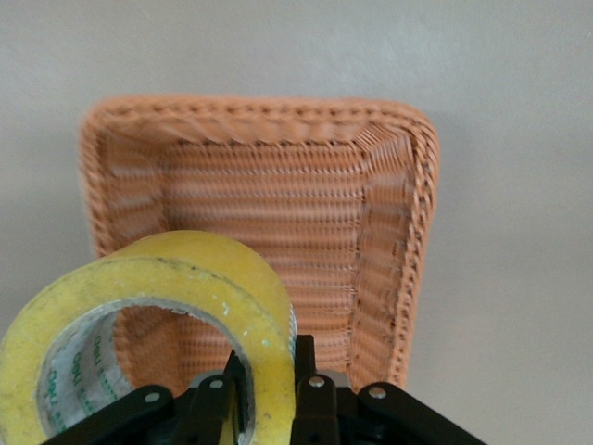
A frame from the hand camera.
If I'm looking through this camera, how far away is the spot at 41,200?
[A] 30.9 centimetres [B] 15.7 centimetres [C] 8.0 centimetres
A
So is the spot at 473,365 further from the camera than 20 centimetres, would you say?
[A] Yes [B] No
A
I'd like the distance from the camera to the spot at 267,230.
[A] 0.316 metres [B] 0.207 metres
A
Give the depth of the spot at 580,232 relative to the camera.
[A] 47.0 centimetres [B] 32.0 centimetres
B
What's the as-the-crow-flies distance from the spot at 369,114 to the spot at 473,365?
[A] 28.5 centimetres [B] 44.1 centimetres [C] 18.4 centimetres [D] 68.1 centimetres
A
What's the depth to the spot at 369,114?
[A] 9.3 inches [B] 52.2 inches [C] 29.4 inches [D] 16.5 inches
A
